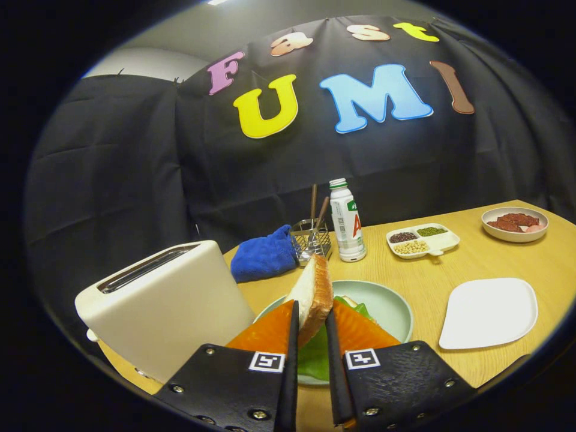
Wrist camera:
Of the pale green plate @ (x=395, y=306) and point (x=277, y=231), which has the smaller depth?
That's the pale green plate @ (x=395, y=306).
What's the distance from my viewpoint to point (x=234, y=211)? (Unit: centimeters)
85.2cm, roughly.
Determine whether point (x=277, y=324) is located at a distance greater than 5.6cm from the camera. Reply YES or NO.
YES
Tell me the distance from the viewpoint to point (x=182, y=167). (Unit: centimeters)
About 92.5cm from the camera.
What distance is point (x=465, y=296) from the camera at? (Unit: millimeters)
Estimated at 163mm.
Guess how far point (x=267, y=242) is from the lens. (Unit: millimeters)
Its depth is about 493mm.
